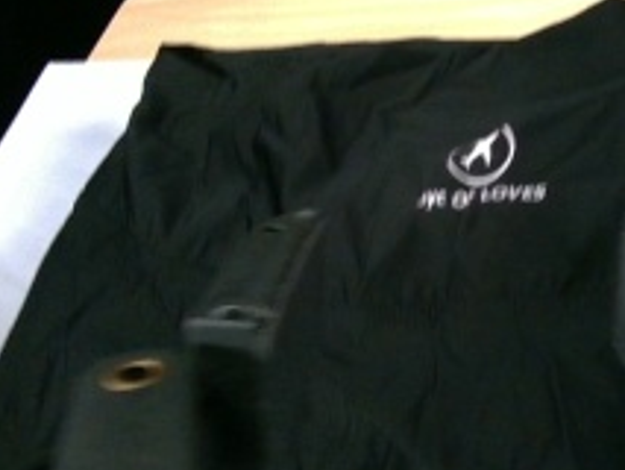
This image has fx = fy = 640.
What is the depth value of the small white logo seen at (482, 157)? I need it in millimetres. Format: JSON
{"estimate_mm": 206}
Report the depth value at the point at (421, 465). I need it in millimetres. Format: JSON
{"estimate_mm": 182}
What's farther from the viewpoint: the point at (42, 371) or the point at (544, 33)? Format: JSON
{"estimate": "point at (42, 371)"}
Estimate depth: the point at (262, 400). I need it in millimetres. Format: JSON
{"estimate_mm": 73}
Which is farther away in this picture, the point at (394, 110) or the point at (180, 145)? Format: JSON
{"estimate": "point at (180, 145)"}
I want to know how far the point at (356, 465) is from the camera. I need it in millimetres. Format: JSON
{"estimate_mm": 197}
